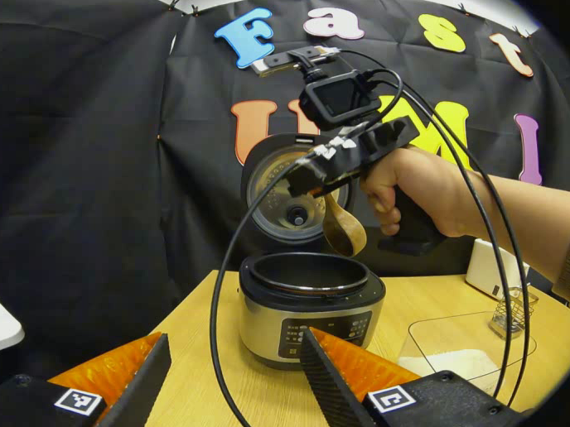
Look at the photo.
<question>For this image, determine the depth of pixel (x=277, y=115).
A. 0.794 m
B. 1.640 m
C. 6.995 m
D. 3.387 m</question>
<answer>A. 0.794 m</answer>
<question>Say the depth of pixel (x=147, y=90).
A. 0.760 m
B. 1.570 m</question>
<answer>A. 0.760 m</answer>
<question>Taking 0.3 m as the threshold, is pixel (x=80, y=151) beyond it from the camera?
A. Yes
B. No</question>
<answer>A. Yes</answer>
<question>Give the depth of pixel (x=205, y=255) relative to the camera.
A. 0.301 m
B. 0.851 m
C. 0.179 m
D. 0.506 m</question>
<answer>B. 0.851 m</answer>
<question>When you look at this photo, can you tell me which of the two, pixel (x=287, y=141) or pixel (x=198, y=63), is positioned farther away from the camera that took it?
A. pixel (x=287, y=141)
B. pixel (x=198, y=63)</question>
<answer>B. pixel (x=198, y=63)</answer>
